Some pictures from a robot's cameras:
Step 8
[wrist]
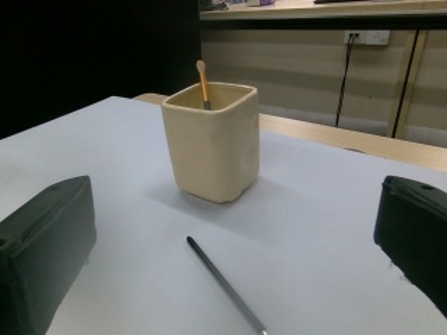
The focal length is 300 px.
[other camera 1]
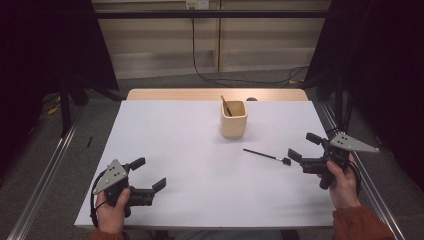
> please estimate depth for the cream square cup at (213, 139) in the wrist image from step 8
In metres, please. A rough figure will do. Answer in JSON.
{"estimate_m": 0.28}
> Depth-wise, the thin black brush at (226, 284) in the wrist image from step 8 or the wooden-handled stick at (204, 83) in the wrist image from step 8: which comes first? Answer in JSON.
{"estimate": "thin black brush"}
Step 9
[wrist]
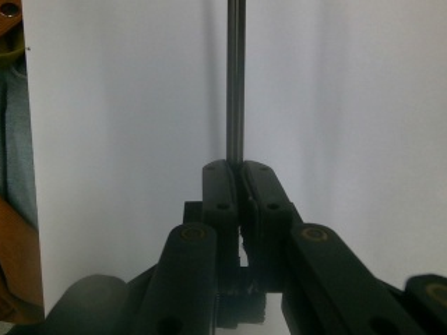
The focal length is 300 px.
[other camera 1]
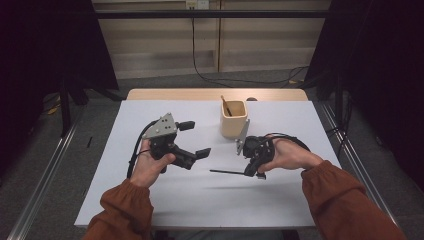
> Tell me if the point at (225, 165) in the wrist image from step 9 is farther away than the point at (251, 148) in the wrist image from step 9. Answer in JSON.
{"estimate": false}
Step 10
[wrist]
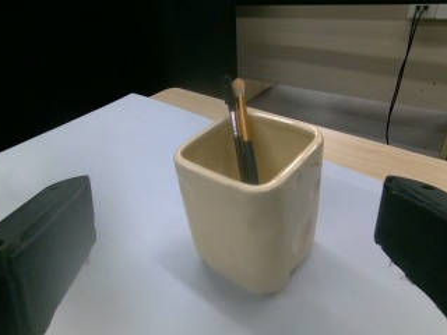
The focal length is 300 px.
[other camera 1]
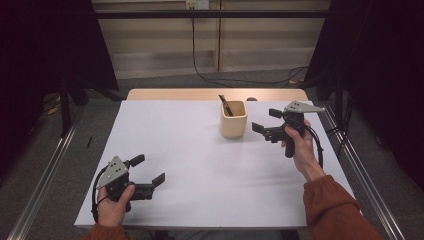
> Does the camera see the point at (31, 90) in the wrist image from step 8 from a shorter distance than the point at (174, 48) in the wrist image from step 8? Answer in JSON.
{"estimate": true}
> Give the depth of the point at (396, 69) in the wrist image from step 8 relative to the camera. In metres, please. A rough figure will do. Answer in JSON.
{"estimate_m": 1.29}
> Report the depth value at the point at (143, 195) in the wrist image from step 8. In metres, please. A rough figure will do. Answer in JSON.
{"estimate_m": 0.36}
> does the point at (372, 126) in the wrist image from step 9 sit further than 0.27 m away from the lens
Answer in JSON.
{"estimate": false}
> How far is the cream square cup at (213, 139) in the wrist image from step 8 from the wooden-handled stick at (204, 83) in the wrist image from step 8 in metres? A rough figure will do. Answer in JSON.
{"estimate_m": 0.09}
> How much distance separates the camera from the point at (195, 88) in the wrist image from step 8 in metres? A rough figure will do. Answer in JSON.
{"estimate_m": 0.34}
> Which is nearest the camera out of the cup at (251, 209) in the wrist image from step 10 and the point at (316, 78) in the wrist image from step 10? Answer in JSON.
{"estimate": "cup at (251, 209) in the wrist image from step 10"}
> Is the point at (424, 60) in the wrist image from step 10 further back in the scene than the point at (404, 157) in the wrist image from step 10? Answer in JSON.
{"estimate": true}
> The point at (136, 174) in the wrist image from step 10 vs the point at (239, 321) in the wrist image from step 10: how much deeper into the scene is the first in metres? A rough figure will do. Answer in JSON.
{"estimate_m": 0.16}
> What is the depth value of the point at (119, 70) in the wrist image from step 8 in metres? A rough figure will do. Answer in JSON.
{"estimate_m": 1.23}
